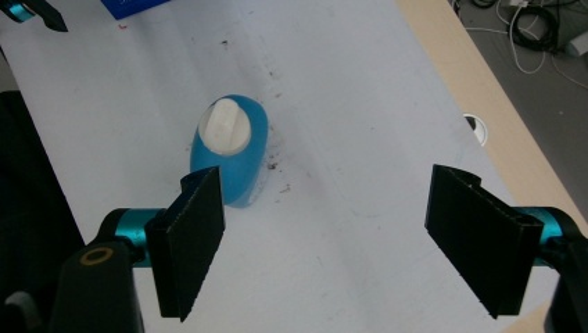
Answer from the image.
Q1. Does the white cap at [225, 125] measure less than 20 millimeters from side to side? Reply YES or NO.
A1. NO.

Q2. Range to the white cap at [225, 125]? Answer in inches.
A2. 7.3 inches.

